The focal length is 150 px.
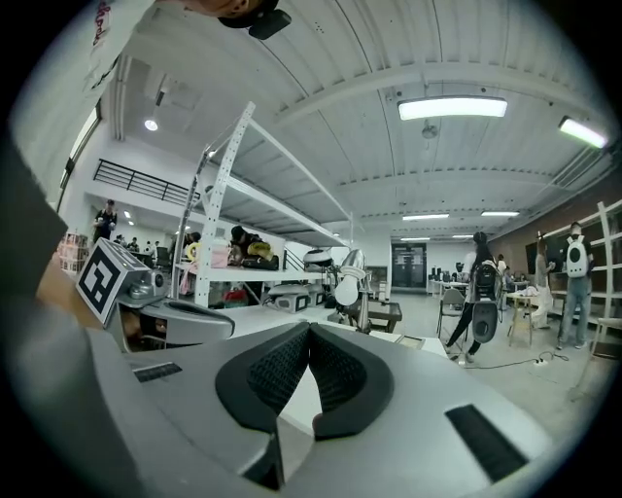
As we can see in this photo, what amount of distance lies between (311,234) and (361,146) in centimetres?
164.9

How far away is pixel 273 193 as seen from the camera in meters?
1.548

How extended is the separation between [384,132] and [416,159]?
2.719 feet

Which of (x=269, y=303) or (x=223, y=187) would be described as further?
(x=269, y=303)

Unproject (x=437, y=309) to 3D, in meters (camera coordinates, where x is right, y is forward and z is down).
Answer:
(3.538, 3.152, 1.718)

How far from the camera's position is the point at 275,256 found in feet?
3.918

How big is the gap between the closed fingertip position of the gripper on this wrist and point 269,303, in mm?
1451

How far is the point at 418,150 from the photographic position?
67.66 inches

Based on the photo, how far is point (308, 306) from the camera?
60.04 inches

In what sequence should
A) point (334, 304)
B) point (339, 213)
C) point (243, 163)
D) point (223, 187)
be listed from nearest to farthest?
point (223, 187), point (243, 163), point (334, 304), point (339, 213)

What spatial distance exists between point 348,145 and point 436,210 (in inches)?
139.28

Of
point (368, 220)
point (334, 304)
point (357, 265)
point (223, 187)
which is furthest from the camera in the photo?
point (368, 220)

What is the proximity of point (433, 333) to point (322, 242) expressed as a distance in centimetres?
255.8

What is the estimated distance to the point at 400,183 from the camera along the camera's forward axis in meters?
2.404

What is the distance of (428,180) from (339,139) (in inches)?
70.43

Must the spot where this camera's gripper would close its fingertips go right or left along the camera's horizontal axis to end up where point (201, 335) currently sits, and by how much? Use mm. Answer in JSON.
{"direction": "left", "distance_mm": 113}

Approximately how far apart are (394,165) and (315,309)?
2663 millimetres

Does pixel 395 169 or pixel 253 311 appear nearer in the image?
pixel 253 311

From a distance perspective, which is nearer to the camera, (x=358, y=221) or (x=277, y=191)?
(x=277, y=191)

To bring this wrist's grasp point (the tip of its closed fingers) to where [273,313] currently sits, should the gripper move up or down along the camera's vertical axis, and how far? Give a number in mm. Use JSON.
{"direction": "down", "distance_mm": 521}

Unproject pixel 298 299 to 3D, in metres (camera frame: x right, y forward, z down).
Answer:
(-0.113, 1.315, 0.472)

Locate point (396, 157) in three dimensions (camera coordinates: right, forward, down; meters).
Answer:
(1.406, 1.993, -1.509)

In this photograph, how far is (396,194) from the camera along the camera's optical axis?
3.096 m

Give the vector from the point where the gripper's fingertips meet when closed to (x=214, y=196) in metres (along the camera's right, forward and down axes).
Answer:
(-0.402, 0.430, -0.270)

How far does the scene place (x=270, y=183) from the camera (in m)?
1.354

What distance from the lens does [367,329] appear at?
17.00 inches

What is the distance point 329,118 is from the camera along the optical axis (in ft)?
4.903
